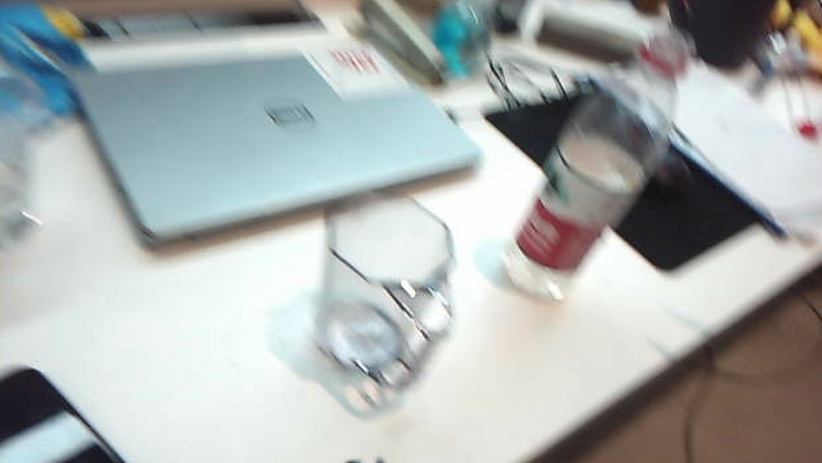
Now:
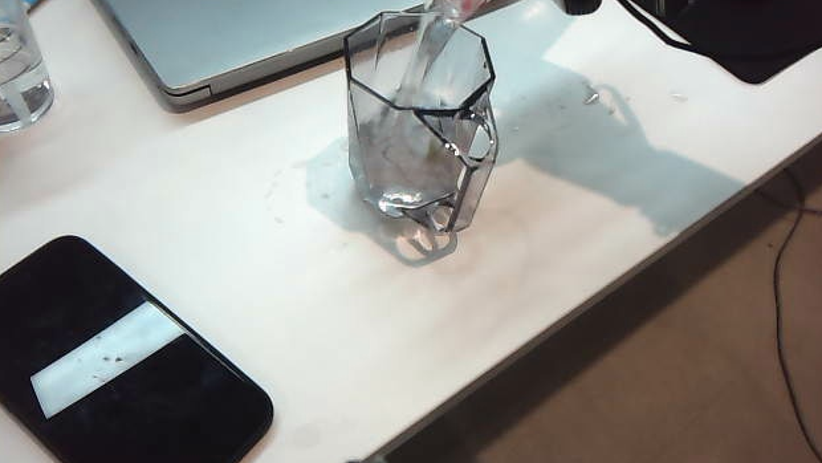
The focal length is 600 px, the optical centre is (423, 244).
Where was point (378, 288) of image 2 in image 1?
[327, 438]
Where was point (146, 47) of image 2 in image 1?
[135, 189]
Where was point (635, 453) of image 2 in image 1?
out of view
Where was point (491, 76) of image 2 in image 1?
[449, 257]
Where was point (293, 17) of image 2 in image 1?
[274, 176]
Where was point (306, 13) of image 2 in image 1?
[286, 173]
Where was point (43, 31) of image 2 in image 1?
[36, 162]
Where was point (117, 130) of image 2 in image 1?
[94, 263]
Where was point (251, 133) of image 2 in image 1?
[222, 276]
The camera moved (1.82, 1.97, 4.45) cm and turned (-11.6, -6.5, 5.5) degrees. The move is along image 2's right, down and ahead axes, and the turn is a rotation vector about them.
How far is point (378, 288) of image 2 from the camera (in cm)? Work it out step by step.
Match in image 1: (327, 438)
Lens distortion: small
With the camera's turn undone = (327, 438) rotated by (11.6, 6.5, -5.5) degrees = (411, 314)
Parallax in x = 411 - 378 = 33 px
Pixels from centre = 411 - 423 = -12 px
Depth = (focal length * move right - pixels from centre * move ahead) / parallax = (600 * 1.82 - (-12) * 4.45) / 33 = (1092 - (-53.4)) / 33 = 1145.4 / 33 = 34.7 cm
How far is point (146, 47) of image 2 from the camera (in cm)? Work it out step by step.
Match in image 1: (135, 189)
Lens distortion: small
With the camera's turn undone = (135, 189) rotated by (11.6, 6.5, -5.5) degrees = (197, 93)
Parallax in x = 197 - 146 = 51 px
Pixels from centre = 197 - 423 = -226 px
Depth = (focal length * move right - pixels from centre * move ahead) / parallax = (600 * 1.82 - (-226) * 4.45) / 51 = (1092 - (-1005.7)) / 51 = 2097.7 / 51 = 41.1 cm
